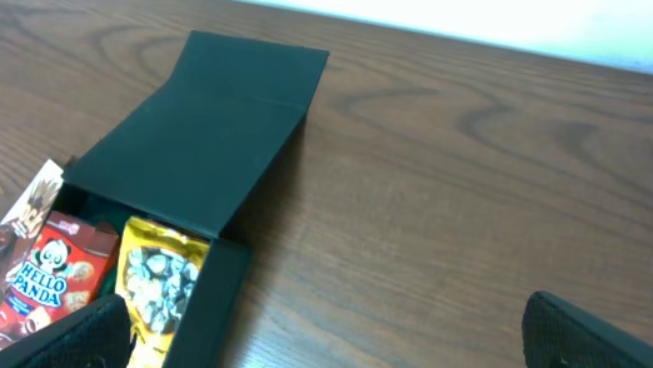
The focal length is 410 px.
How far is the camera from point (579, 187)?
1.206 feet

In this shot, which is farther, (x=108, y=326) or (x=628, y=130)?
(x=628, y=130)

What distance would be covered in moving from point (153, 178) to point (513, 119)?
1.187 ft

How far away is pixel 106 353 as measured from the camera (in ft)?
0.286

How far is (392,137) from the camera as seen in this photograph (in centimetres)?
42.5

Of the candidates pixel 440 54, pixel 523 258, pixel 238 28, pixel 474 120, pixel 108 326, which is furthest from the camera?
pixel 238 28

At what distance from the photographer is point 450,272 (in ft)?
1.228

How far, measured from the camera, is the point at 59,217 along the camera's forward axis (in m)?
0.391

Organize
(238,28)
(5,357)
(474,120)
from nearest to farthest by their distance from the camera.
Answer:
(5,357) < (474,120) < (238,28)

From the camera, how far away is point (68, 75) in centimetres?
57.2

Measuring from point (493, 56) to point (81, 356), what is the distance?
44.3 cm

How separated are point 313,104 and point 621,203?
310 mm

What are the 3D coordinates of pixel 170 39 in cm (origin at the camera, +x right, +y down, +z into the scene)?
(-21.2, -19.7, 54.3)

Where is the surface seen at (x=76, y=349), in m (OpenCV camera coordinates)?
(-0.048, 0.032, 0.077)

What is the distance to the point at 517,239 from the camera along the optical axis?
1.208 ft

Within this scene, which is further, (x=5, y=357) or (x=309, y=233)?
(x=309, y=233)

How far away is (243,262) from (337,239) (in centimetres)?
9.7

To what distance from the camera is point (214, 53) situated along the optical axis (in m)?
0.514

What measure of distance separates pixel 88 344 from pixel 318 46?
0.447 meters

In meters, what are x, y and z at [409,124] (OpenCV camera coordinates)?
(0.087, -0.062, 0.424)

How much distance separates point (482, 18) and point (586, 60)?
0.359 ft

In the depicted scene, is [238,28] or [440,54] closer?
[440,54]

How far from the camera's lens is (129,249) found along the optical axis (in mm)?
388
